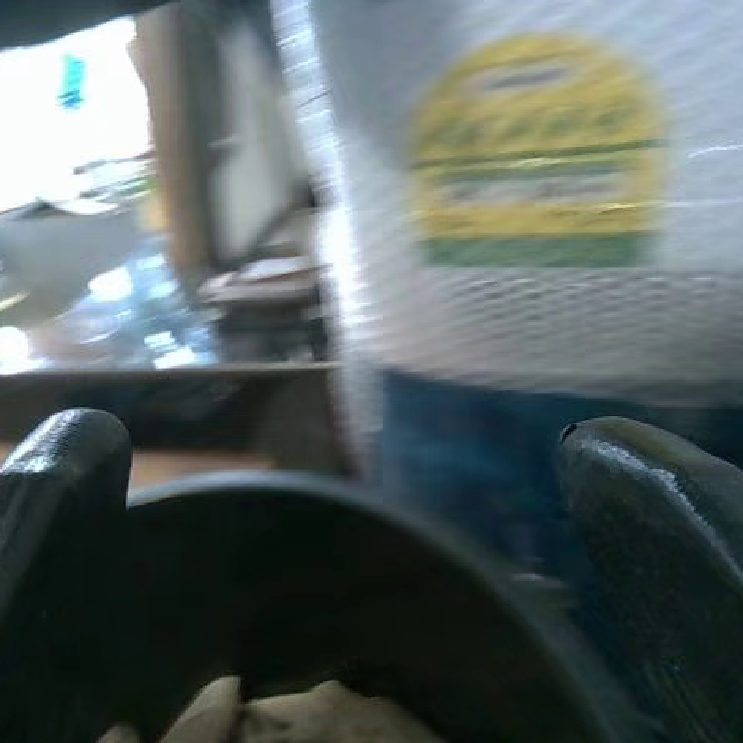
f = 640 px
the yellow sticker grip opening: 3 inches
the yellow sticker distance from lens: 9 inches
